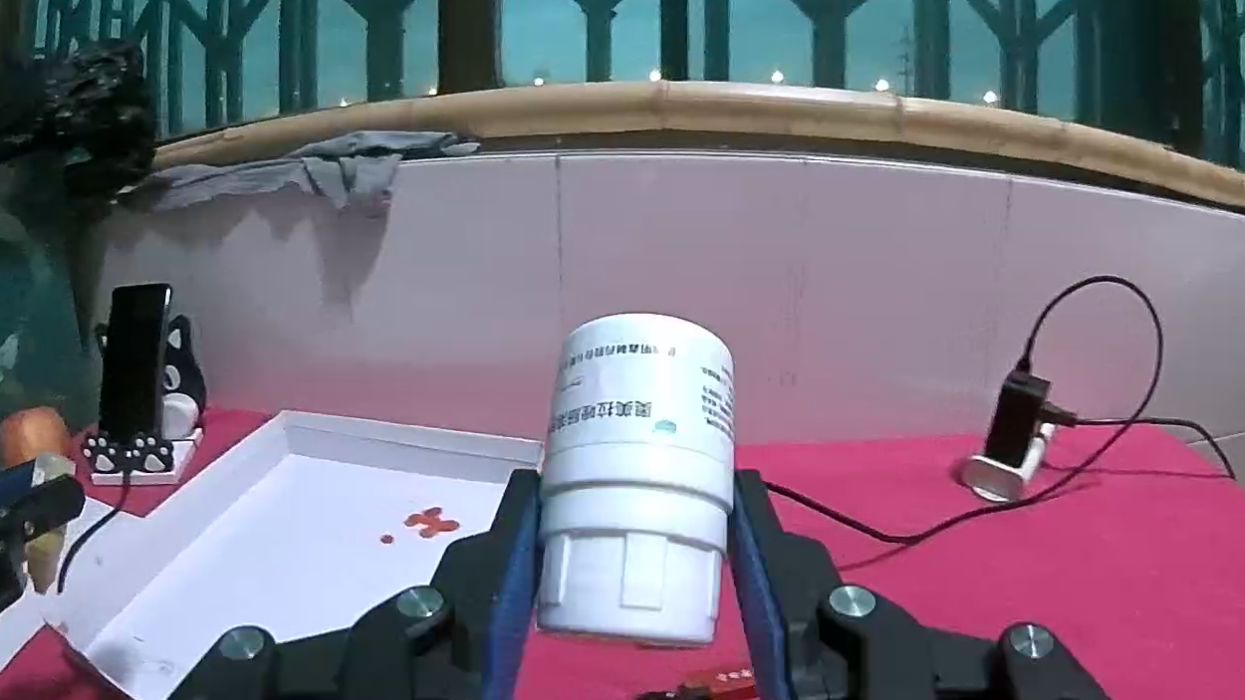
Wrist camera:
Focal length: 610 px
1. Can you estimate how wide the white round plastic jar at pixel (637, 477) actually is? Give it in cm.
I'd put it at 3.4 centimeters.
